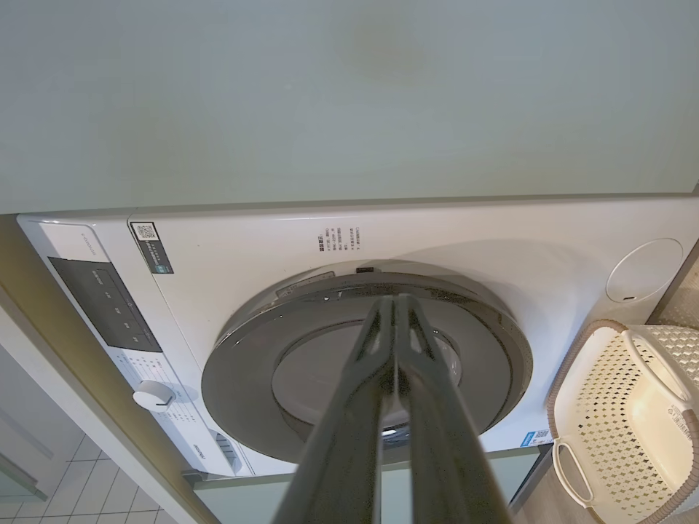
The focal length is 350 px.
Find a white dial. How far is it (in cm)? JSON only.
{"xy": [153, 395], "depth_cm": 49.0}
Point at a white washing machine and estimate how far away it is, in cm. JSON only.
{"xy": [223, 293], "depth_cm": 40.3}
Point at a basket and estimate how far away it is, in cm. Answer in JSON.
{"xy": [667, 424], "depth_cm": 53.3}
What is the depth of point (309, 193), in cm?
34.5
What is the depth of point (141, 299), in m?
0.395
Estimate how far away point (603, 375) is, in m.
0.575
